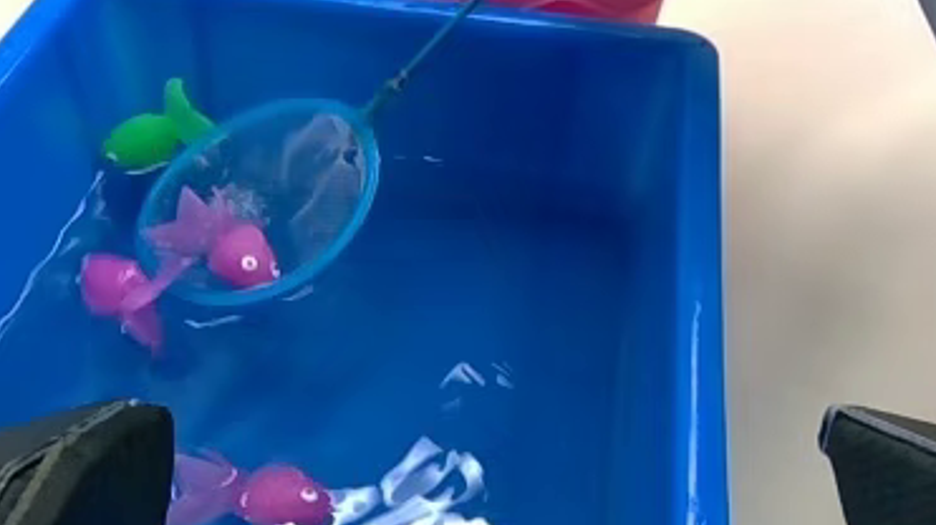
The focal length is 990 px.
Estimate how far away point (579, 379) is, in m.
0.258
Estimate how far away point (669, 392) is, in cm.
19.0
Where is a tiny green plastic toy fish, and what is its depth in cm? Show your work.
Position in the image: (147, 140)
Edge pixels: (115, 162), (191, 104)
Apparent span = sqrt((191 - 115)^2 + (162 - 104)^2) = 96 px
Physical span ≈ 2.7 cm
Distance from the camera = focal length * physical span / apparent span = 990 * 2.7 / 96 = 27.8 cm
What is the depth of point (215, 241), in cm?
26.3
